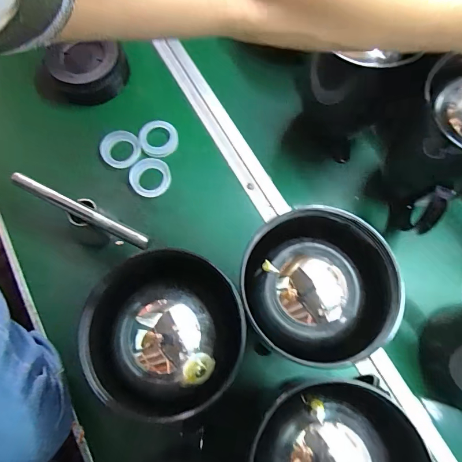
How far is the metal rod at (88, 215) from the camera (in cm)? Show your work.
Edge pixels: (11, 176), (148, 245)
Actual span ≈ 19.2 cm
Span in pixels = √((148 − 11)² + (245 − 176)²) = 153 px
Focal length ≈ 350 px
Distance = focal length × actual span / span in pixels = 350 × 19.2 / 153 = 43.9 cm
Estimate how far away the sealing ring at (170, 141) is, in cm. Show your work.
Edge pixels: (138, 139), (178, 139)
Actual span ≈ 6.1 cm
Span in pixels = 178 − 138 = 40 px
Distance = focal length × actual span / span in pixels = 350 × 6.1 / 40 = 53.4 cm
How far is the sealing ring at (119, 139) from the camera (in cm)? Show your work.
Edge pixels: (98, 149), (141, 149)
Actual span ≈ 6.4 cm
Span in pixels = 141 − 98 = 43 px
Distance = focal length × actual span / span in pixels = 350 × 6.4 / 43 = 52.1 cm
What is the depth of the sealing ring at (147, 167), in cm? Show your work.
Edge pixels: (128, 177), (171, 177)
Actual span ≈ 6.4 cm
Span in pixels = 171 − 128 = 43 px
Distance = focal length × actual span / span in pixels = 350 × 6.4 / 43 = 52.1 cm
